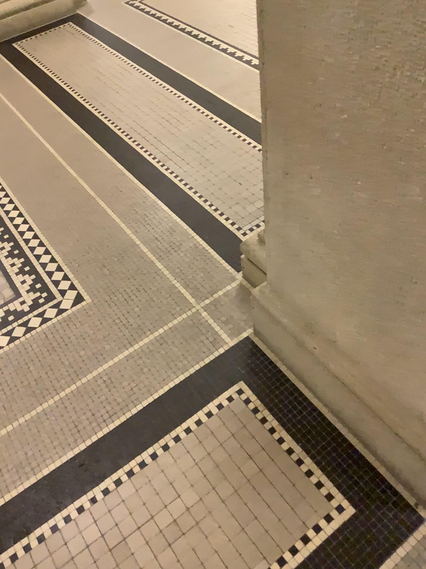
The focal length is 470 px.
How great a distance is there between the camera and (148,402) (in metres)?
1.49

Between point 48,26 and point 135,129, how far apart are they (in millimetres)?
1747

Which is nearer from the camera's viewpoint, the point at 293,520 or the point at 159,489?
the point at 293,520

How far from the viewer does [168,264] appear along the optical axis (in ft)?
6.12

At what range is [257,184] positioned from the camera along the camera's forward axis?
2098 mm

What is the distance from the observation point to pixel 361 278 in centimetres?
98

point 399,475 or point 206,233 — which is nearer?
point 399,475

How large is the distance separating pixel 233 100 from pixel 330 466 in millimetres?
2025

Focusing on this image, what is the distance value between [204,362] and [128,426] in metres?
0.31

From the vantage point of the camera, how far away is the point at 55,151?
2494mm

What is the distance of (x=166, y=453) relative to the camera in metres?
1.37

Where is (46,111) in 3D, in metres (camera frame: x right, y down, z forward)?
(-0.98, -0.99, 2.79)

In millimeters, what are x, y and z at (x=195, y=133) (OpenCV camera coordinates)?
(-87, -757, 2461)

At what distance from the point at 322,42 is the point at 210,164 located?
60.9 inches

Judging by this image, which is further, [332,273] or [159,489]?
[159,489]

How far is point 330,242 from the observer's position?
1.00m

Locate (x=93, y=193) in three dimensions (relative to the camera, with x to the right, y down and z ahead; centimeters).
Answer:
(-56, -40, 221)

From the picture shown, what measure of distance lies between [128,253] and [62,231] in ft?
1.17

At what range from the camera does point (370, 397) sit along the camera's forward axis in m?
1.17

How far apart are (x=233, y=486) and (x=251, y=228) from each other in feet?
3.28

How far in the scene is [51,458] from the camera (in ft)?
4.57

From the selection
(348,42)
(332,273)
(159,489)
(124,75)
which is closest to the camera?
(348,42)

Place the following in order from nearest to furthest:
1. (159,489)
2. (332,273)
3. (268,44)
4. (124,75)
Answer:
(268,44), (332,273), (159,489), (124,75)
